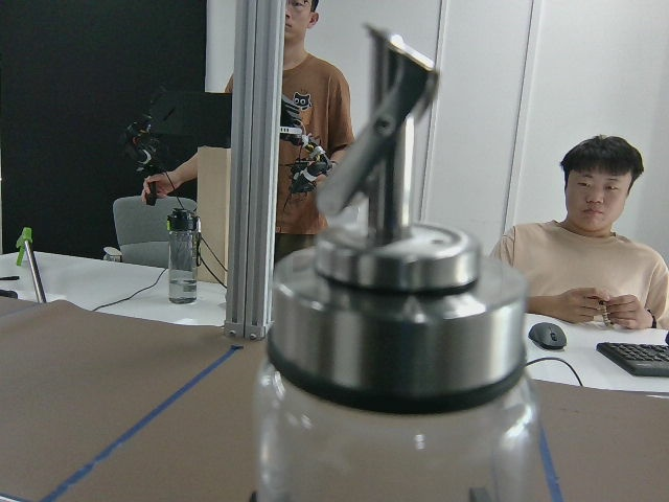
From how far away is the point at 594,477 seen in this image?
1.468 ft

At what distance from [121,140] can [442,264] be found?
1.551 m

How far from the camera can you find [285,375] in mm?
214

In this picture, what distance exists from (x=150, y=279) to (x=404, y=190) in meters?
1.322

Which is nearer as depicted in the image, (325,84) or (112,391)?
(112,391)

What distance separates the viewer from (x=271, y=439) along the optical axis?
0.714 feet

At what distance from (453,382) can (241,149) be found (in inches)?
21.17

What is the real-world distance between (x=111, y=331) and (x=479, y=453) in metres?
0.652

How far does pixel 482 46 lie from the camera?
2.364 metres

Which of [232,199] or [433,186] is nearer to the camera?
[232,199]

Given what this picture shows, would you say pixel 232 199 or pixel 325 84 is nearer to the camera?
pixel 232 199

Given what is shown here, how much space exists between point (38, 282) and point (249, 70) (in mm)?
863

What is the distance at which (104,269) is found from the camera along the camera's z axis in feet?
4.960

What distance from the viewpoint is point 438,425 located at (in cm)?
20.4

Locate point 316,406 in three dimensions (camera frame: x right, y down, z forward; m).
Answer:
(-0.008, 0.068, 0.209)

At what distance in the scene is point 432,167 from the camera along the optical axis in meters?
2.515

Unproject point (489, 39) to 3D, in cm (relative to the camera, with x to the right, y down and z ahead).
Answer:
(74.9, -102.3, 235.0)

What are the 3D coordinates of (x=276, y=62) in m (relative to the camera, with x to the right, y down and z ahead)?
(-0.079, -0.249, 0.644)

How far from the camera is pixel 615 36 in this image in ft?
7.300

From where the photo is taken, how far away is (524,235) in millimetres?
1546

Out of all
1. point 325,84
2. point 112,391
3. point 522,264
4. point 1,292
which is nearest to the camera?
point 112,391

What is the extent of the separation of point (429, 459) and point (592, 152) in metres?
1.458

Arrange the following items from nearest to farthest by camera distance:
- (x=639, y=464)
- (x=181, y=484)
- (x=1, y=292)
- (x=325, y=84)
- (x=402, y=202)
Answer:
(x=402, y=202) < (x=181, y=484) < (x=639, y=464) < (x=1, y=292) < (x=325, y=84)
